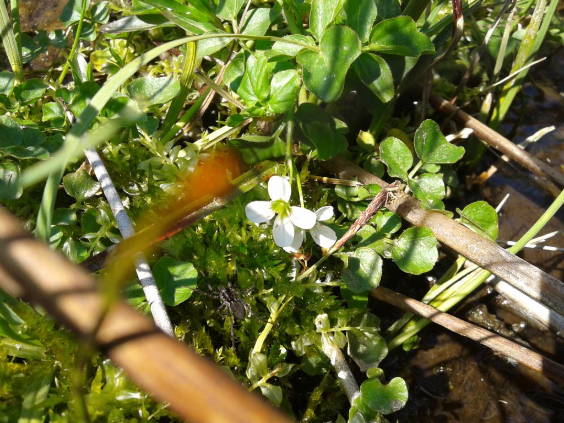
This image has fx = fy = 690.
the small spider at 230,303 ↔ the white flower at 282,212 distance ... 2.1 cm
the spot at 261,93 camera range ... 13.7 cm
straight-line distance the clover-shaped leaf at 330,62 to the brown dry stalk at 368,213 ... 3.0 cm
range the spot at 337,44 to the spot at 261,93 ... 1.8 cm
